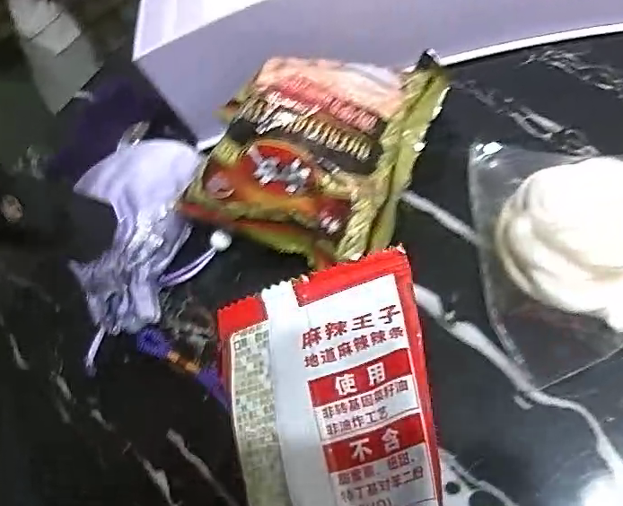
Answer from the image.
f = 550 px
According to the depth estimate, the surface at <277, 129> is 6.3 in from the camera.
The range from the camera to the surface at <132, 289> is 7.6 in.
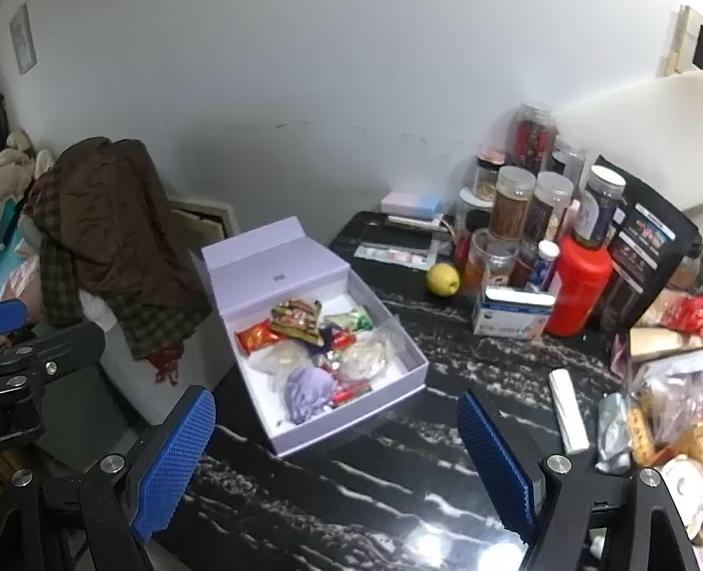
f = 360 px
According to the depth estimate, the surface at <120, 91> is 34.9 in from the camera.
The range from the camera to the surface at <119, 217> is 31.1 in.
